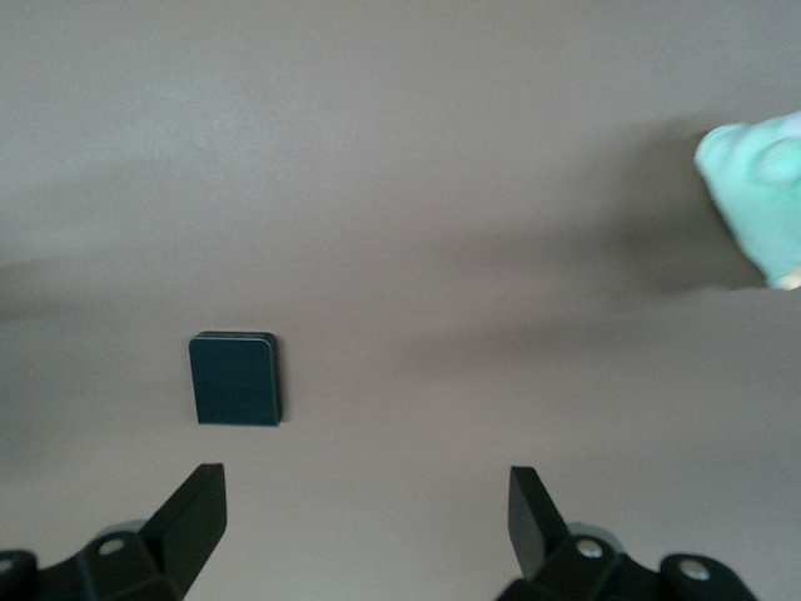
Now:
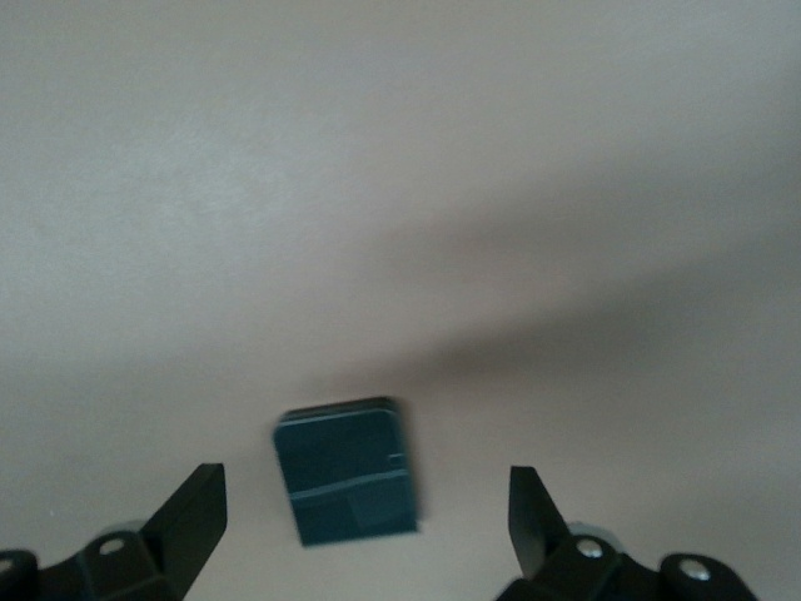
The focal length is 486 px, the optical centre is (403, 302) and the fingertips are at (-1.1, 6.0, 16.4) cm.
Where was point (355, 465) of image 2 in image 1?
[242, 376]
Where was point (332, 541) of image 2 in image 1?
[218, 423]
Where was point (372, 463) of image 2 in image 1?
[253, 377]
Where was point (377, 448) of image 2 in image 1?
[258, 367]
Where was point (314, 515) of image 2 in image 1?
[210, 404]
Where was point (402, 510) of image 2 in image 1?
[269, 410]
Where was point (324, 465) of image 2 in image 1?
[222, 371]
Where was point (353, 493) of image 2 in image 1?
[238, 394]
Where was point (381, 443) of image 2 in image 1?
[261, 364]
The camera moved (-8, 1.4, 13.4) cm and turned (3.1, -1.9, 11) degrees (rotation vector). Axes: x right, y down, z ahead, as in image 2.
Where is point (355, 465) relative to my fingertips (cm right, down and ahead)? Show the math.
In image 1: (242, 376)
Lens distortion: small
With the camera's turn undone = (242, 376) rotated by (-3.1, 1.9, -11) degrees = (277, 430)
Shift in x = 277 − 355 = -78 px
Pixels from centre = 277 − 403 = -126 px
Depth = (focal length × move right − pixels from centre × move ahead) ÷ shift = (486 × (-8) − (-126) × 13.4) ÷ (-78) = (-3888 − (-1688.4)) ÷ (-78) = -2199.6 ÷ (-78) = 28.2 cm
Right of the camera = (x − centre x) × depth ÷ focal length = (355 − 403) × 28.2 ÷ 486 = -2.8 cm
Down from the camera = (y − centre y) × depth ÷ focal length = (465 − 302) × 28.2 ÷ 486 = 9.5 cm
Offset = (right, down, depth) − fingertips = (-2.8, 9.5, 28.2) − (-1.1, 6.0, 16.4) = (-1.7, 3.5, 11.8) cm
If I closed now, would that point be between the fingertips? no
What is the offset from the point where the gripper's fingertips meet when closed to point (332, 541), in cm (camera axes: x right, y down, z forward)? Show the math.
In image 1: (218, 423)
Lens distortion: small
With the camera's turn undone = (218, 423) rotated by (-3.1, 1.9, -11) degrees = (262, 482)
Shift in x = 262 − 332 = -70 px
Pixels from centre = 262 − 403 = -141 px
Depth = (focal length × move right − pixels from centre × move ahead) ÷ shift = (486 × (-8) − (-141) × 13.4) ÷ (-70) = (-3888 − (-1889.4)) ÷ (-70) = -1998.6 ÷ (-70) = 28.6 cm
Right of the camera = (x − centre x) × depth ÷ focal length = (332 − 403) × 28.6 ÷ 486 = -4.2 cm
Down from the camera = (y − centre y) × depth ÷ focal length = (541 − 302) × 28.6 ÷ 486 = 14.1 cm
Offset = (right, down, depth) − fingertips = (-4.2, 14.1, 28.6) − (-1.1, 6.0, 16.4) = (-3.1, 8.1, 12.2) cm
If I closed now, would that point be between the fingertips? no
